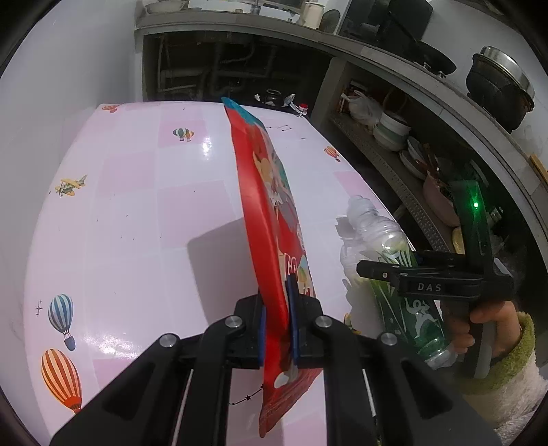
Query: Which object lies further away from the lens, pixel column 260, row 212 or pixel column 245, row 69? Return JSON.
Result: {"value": "pixel column 245, row 69"}
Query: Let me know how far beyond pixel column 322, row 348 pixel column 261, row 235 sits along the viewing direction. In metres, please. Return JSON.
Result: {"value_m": 0.021}
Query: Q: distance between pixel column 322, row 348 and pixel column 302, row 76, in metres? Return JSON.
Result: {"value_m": 1.656}
